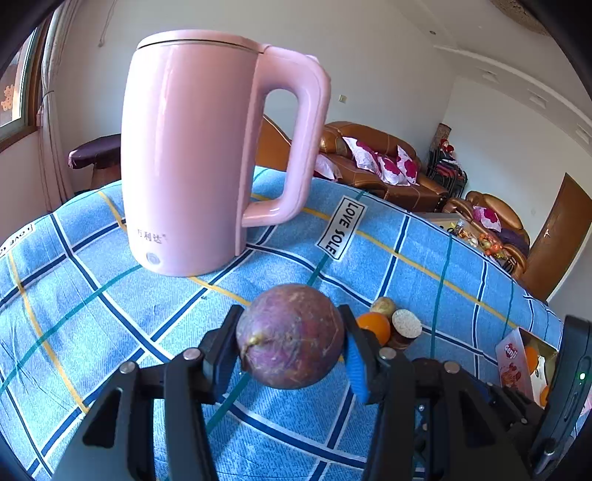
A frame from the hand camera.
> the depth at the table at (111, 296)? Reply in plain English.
Depth: 0.155 m.
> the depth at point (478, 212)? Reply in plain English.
Depth: 2.309 m.
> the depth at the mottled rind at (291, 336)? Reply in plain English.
Depth: 0.078 m.
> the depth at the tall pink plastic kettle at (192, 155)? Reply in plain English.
Depth: 0.144 m.
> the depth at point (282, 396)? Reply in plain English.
Depth: 0.133 m.
